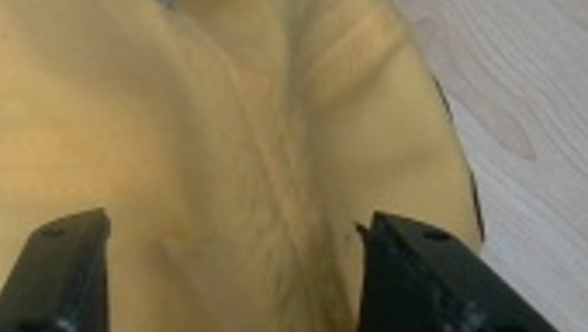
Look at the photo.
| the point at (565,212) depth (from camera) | 27.9 centimeters. |
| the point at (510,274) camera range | 26.8 centimeters. |
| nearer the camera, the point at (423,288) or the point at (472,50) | The point at (423,288). |
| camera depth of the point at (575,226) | 27.9 centimeters. |
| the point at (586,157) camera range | 28.5 centimeters. |
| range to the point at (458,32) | 27.9 centimeters. |
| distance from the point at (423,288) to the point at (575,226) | 20.8 centimeters. |
